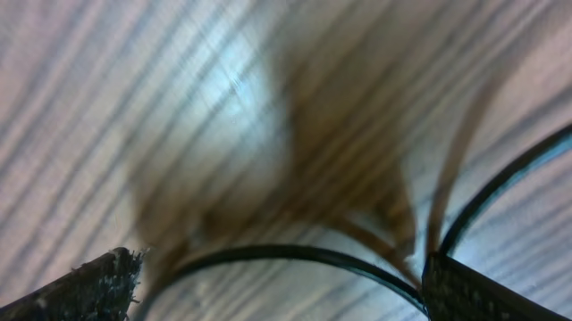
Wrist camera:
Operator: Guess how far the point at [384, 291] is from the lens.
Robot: 0.109 meters
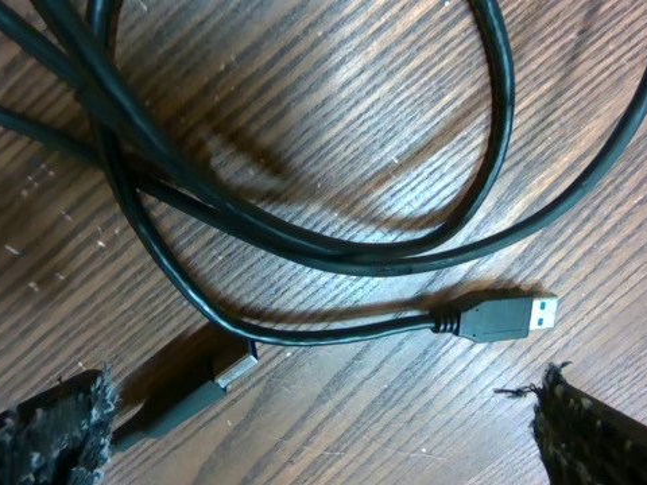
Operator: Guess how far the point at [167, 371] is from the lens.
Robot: 0.133 meters
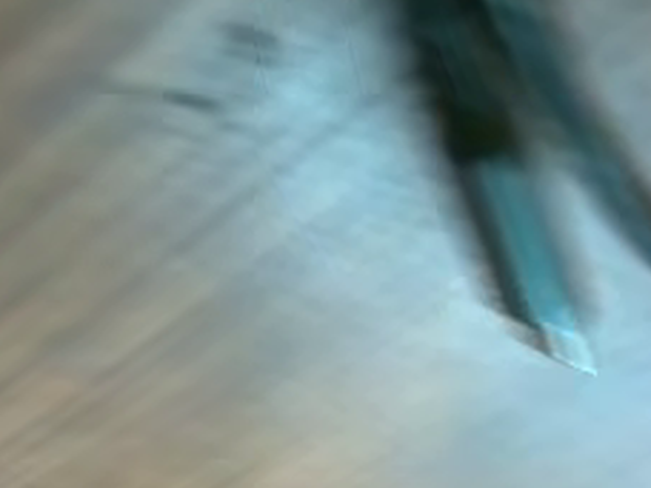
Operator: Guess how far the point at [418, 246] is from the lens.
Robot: 0.113 meters
